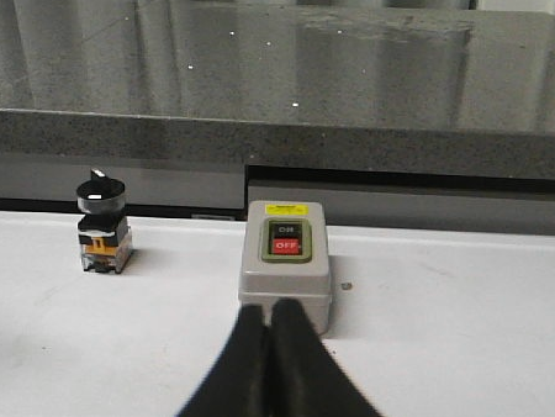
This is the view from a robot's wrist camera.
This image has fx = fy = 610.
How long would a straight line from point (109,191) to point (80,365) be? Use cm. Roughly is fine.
Around 13 cm.

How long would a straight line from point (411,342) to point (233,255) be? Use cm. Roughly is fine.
Around 16 cm.

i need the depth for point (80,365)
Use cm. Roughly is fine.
Around 37 cm.

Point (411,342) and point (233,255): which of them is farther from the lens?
Point (233,255).

